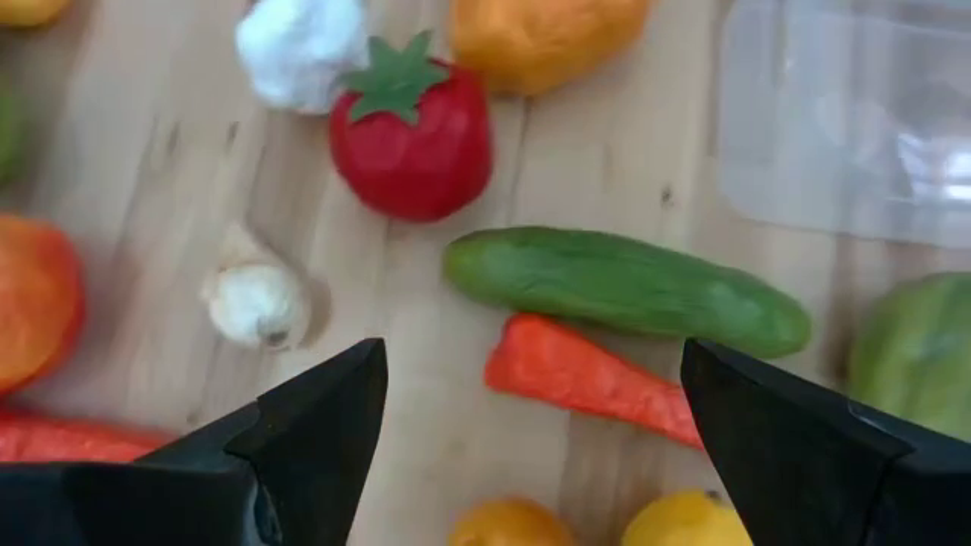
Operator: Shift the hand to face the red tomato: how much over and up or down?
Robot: 38 mm left, 46 mm up.
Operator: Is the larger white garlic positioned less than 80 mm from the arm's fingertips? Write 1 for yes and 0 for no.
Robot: 0
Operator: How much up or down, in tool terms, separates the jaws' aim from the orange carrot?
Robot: 53 mm down.
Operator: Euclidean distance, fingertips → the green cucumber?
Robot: 101 mm.
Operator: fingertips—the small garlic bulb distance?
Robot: 131 mm.
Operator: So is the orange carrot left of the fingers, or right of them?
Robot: Right.
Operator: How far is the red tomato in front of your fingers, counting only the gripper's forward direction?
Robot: 90 mm.
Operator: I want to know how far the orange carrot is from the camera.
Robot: 204 mm.
